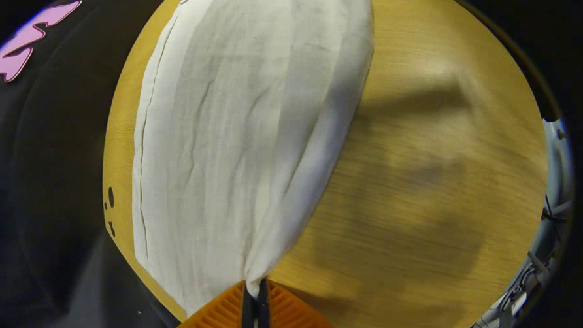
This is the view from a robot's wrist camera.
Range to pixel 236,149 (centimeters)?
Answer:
13.5 cm
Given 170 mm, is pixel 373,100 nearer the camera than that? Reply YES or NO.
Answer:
YES
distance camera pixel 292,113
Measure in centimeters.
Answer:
11.2 cm
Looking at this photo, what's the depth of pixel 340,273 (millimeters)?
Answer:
97 mm
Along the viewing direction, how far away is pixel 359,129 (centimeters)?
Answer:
9.7 cm
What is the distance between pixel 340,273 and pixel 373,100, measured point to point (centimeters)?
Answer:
10.1 cm
